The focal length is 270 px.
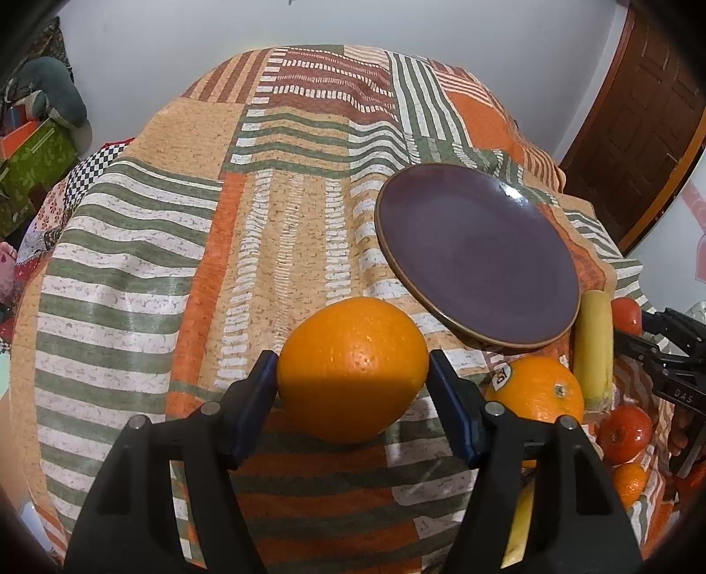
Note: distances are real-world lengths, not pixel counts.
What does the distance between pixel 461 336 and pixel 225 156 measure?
0.25m

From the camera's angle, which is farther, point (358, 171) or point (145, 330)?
point (358, 171)

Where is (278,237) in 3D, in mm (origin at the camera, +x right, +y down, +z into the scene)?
(-56, -35, 194)

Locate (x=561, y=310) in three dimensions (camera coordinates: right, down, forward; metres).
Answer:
(0.164, 0.020, 0.168)

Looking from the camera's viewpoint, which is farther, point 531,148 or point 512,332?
point 531,148

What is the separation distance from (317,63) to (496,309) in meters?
0.38

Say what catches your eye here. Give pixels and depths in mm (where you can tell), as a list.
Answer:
- purple plate (477,256): 194 mm
- small mandarin (629,484)

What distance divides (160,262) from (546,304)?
28.2 centimetres

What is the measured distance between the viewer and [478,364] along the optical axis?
0.475 feet

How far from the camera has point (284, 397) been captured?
0.09 metres

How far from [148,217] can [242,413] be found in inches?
6.67

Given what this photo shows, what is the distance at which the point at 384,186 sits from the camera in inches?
8.28

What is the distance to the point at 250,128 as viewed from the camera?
23.7 cm

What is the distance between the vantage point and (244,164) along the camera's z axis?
22.2cm

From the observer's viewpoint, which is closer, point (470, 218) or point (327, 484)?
point (327, 484)

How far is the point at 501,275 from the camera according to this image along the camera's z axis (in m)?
0.19

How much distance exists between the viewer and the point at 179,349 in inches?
4.82

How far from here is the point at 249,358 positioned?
0.14 metres
